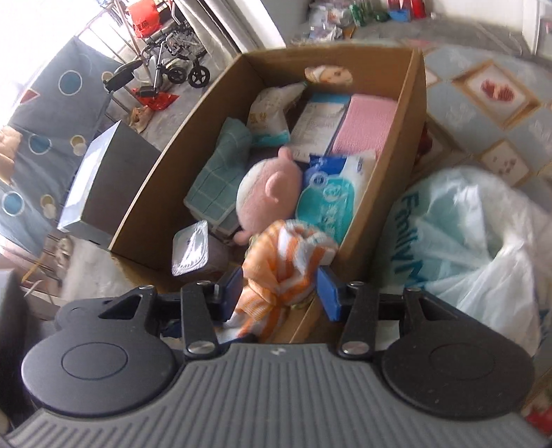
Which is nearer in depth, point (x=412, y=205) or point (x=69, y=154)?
Point (x=412, y=205).
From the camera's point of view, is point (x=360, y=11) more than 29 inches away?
Yes.
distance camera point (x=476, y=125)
11.0 inches.
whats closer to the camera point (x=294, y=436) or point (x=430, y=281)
Point (x=294, y=436).
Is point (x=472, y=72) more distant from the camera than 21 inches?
No.
